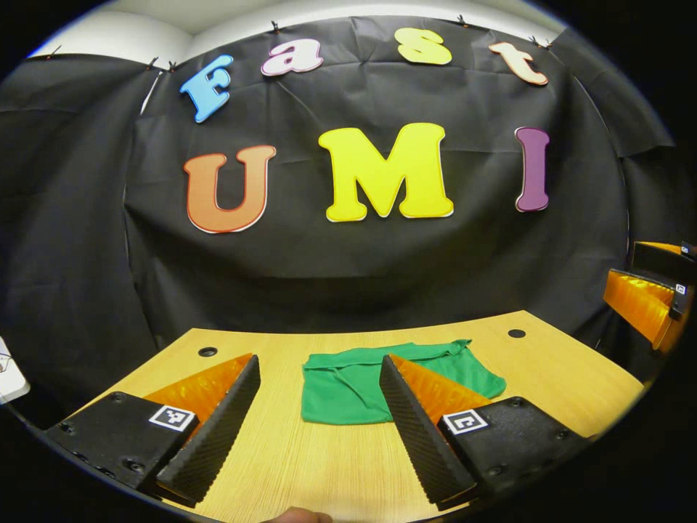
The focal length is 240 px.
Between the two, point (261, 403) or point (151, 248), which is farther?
point (151, 248)

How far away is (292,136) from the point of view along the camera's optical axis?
553mm

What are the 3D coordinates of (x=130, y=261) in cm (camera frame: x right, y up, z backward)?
(-69.0, 0.5, -49.8)

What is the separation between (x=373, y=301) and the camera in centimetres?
59.7

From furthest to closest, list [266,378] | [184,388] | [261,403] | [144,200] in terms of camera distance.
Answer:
[144,200], [266,378], [261,403], [184,388]

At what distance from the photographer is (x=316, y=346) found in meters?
0.536

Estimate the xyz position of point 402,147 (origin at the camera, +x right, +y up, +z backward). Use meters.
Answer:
(0.154, 0.352, -0.554)

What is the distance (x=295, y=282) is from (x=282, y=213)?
0.668ft

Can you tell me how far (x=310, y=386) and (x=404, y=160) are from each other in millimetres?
637

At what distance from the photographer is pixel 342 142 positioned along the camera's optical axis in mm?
547

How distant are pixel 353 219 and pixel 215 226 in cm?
36.6

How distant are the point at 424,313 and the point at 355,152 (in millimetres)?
528

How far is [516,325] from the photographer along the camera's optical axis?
1.784 ft

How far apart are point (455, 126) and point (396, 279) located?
56.3 cm

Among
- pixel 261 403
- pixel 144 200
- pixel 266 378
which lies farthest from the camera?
pixel 144 200

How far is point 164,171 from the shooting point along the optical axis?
0.513 metres

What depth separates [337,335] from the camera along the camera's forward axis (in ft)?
1.936

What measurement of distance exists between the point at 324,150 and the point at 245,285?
467 millimetres

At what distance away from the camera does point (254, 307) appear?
58.8 cm

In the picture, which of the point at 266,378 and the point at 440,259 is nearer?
the point at 266,378

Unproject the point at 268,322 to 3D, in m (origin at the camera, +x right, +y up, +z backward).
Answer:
(-0.217, -0.193, -0.595)

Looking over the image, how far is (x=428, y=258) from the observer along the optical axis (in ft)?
1.957
